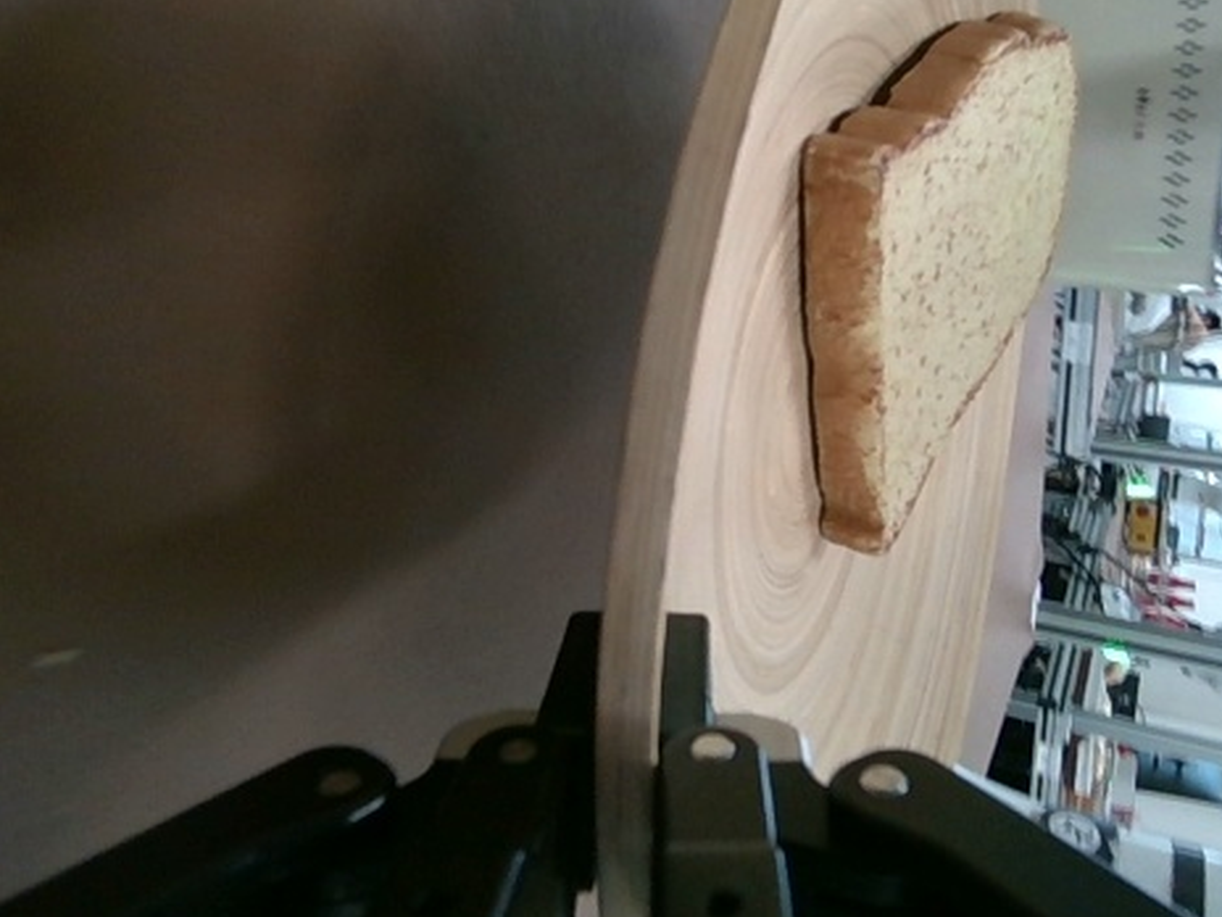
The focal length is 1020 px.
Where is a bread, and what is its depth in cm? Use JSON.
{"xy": [946, 277], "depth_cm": 25.1}
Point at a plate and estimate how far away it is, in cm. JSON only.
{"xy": [733, 475], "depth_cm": 20.3}
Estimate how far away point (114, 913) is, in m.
0.09
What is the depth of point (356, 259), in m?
0.21
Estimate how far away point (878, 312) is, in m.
0.22
